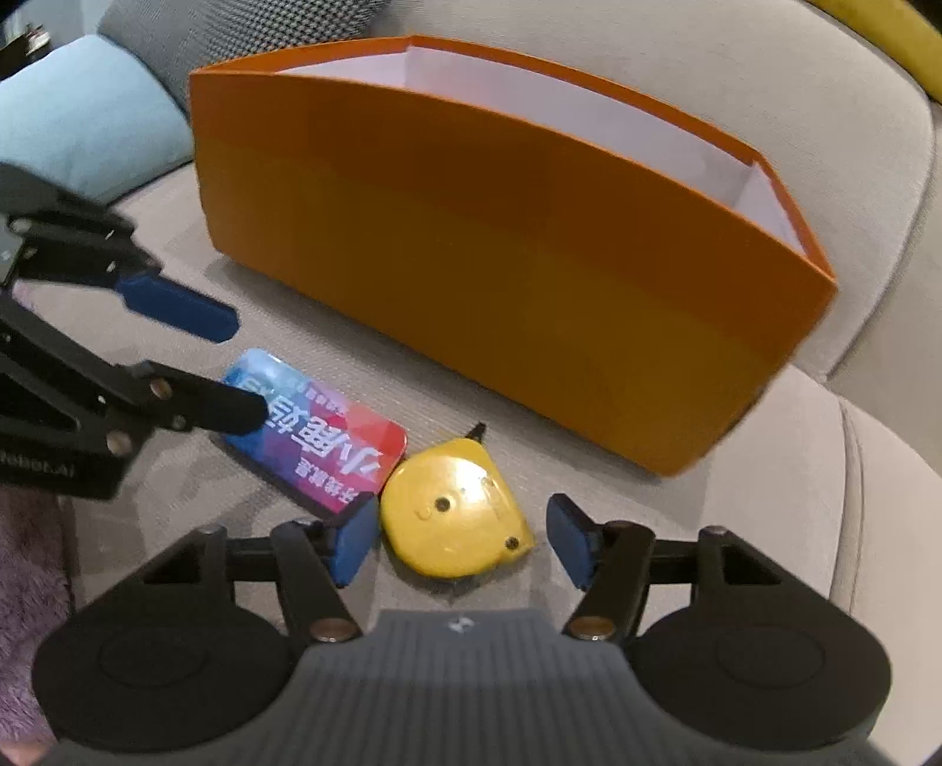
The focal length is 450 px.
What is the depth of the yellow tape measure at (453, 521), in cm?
16.4
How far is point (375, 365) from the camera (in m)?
0.224
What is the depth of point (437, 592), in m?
0.164
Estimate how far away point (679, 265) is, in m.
0.125
